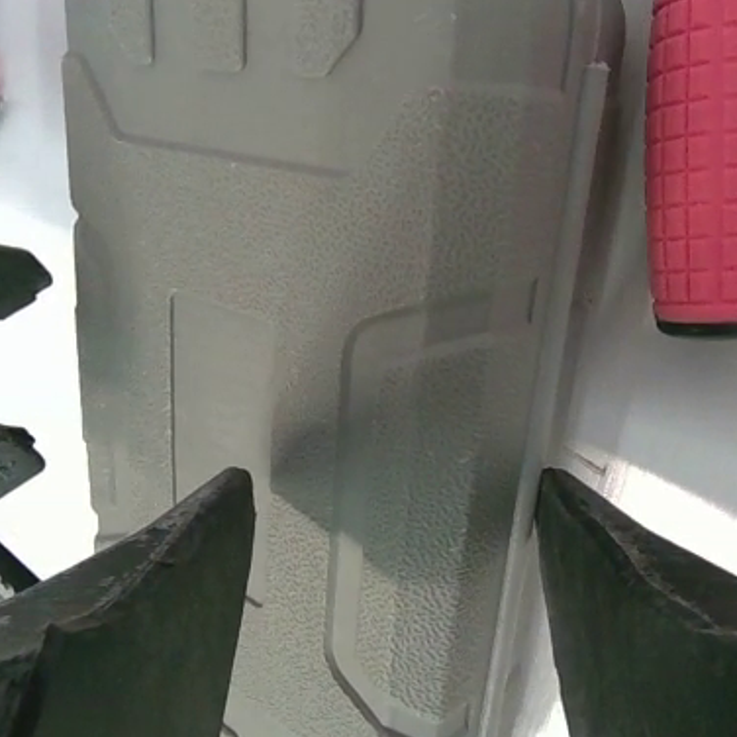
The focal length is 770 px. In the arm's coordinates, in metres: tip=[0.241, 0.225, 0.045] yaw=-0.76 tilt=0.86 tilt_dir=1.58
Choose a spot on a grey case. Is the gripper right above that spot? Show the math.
Grey case: at (338, 122)
Where the gripper would land: (392, 482)
Gap right in the image ≈ -0.005 m
Gap up in the image ≈ 0.067 m
Image right, in the arm's axes = (cos(yaw), sin(yaw)) = (cos(-0.76), sin(-0.76)) = (0.725, -0.689)
Image up, in the arm's axes = (-sin(yaw), cos(yaw)) = (0.689, 0.725)
Move = gap right · image right + gap up · image up = -0.005 · (0.725, -0.689) + 0.067 · (0.689, 0.725) = (0.043, 0.052) m
Target = tip + move = (0.241, 0.225) + (0.043, 0.052) = (0.284, 0.277) m
Distance to move = √(0.043² + 0.052²) = 0.067 m
Lined up (within 0.02 m)? 0.067 ≥ 0.02, so no
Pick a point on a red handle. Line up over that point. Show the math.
Red handle: at (720, 112)
Where the gripper would land: (392, 482)
Gap right in the image ≈ 0.047 m
Gap up in the image ≈ 0.068 m
Image right, in the arm's axes = (cos(yaw), sin(yaw)) = (cos(-0.76), sin(-0.76)) = (0.725, -0.689)
Image up, in the arm's axes = (-sin(yaw), cos(yaw)) = (0.689, 0.725)
Move = gap right · image right + gap up · image up = 0.047 · (0.725, -0.689) + 0.068 · (0.689, 0.725) = (0.081, 0.017) m
Target = tip + move = (0.241, 0.225) + (0.081, 0.017) = (0.322, 0.242) m
Distance to move = √(0.081² + 0.017²) = 0.083 m
Lined up to begin with (within 0.02 m)? 0.083 ≥ 0.02, so no
